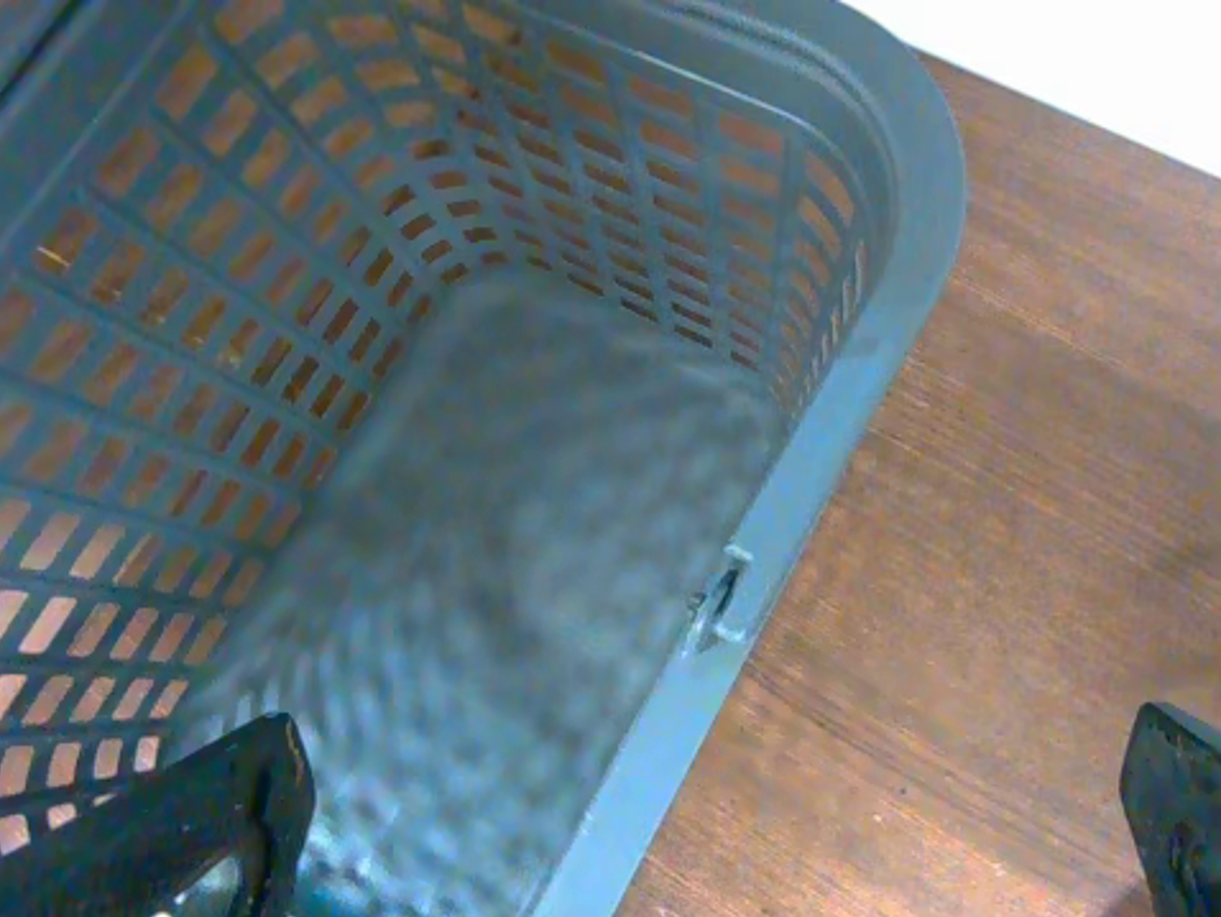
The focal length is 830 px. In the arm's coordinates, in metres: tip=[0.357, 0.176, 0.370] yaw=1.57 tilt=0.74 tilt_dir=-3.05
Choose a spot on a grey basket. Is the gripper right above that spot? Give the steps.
Grey basket: pixel (535, 238)
Where the gripper would land: (775, 710)
Error right in the image ≈ -0.132 m
Error up in the image ≈ 0.254 m
Image right, in the arm's axes = (cos(yaw), sin(yaw)) = (cos(1.57), sin(1.57)) = (0.001, 1.000)
Image up, in the arm's axes = (-sin(yaw), cos(yaw)) = (-1.000, 0.001)
Move = error right · image right + error up · image up = -0.132 · (0.001, 1.000) + 0.254 · (-1.000, 0.001) = (-0.254, -0.132) m
Target = tip + move = (0.357, 0.176) + (-0.254, -0.132) = (0.103, 0.044) m
Distance to move = √((-0.254)² + (-0.132)²) = 0.286 m
Lined up (within 0.02 m)? 0.286 ≥ 0.02, so no
